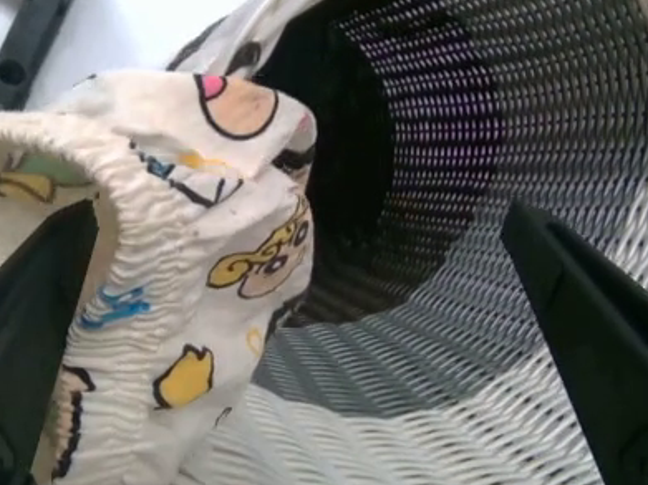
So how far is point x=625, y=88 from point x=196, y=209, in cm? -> 48.6 cm.
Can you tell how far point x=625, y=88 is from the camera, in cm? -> 49.8 cm.
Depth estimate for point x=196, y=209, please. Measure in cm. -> 12.9 cm.
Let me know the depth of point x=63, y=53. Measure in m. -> 0.504 m.
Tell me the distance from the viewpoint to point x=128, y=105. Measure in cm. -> 12.6 cm.
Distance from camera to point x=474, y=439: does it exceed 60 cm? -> No.
